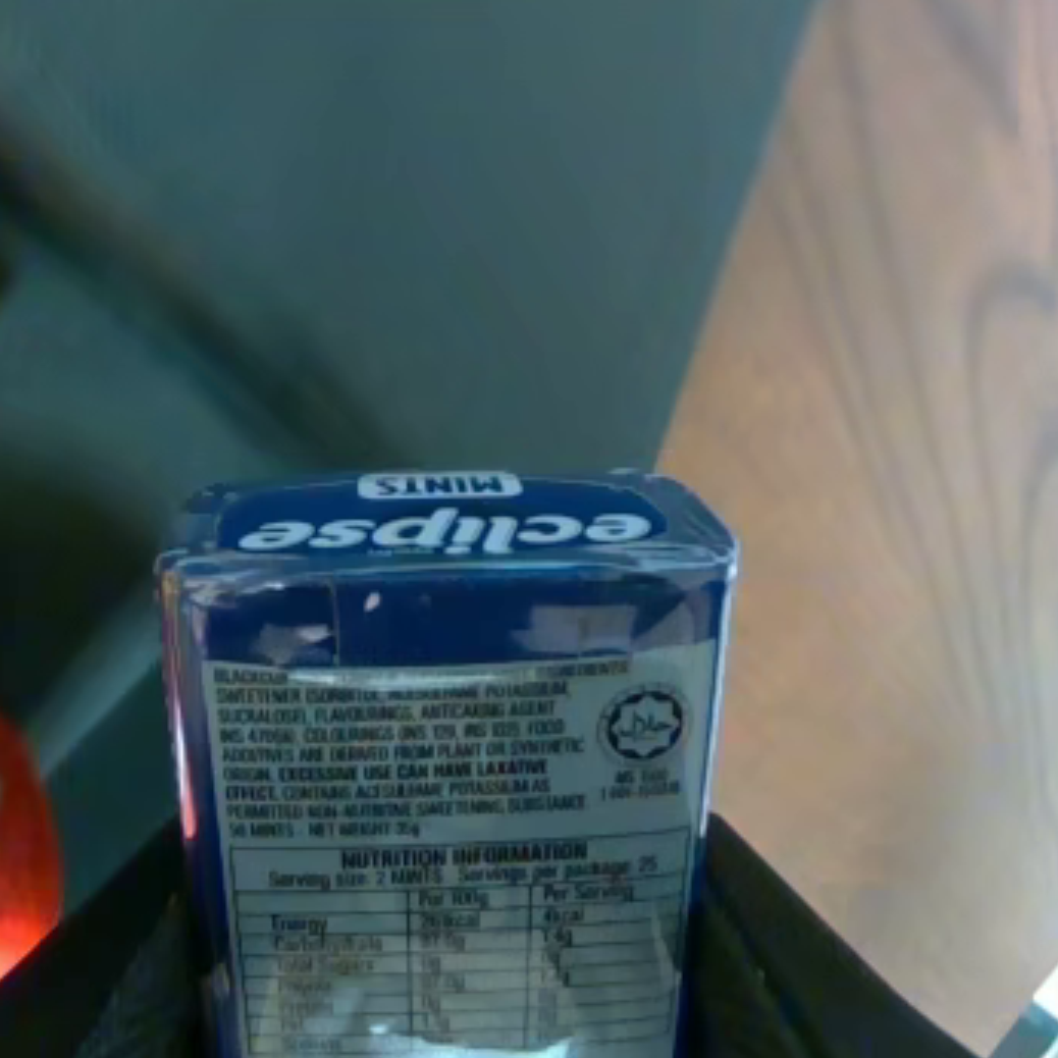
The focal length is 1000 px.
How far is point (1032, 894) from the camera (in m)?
0.567
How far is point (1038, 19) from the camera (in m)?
0.275
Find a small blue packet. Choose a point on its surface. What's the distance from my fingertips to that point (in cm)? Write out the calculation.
Where the fingertips would meet: at (428, 863), depth: about 9.5 cm
Small blue packet: at (447, 631), depth: about 6.5 cm
Ahead = object depth - fingertip depth = 6.5 - 9.5 = -3.0 cm
Right of the fingertips: about 0.2 cm
Down from the fingertips: about -2.6 cm
Straight-line distance = sqrt(ahead^2 + right^2 + down^2) = sqrt((-3.0)^2 + 0.2^2 + (-2.6)^2) = 4.0 cm
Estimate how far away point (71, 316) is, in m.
0.167
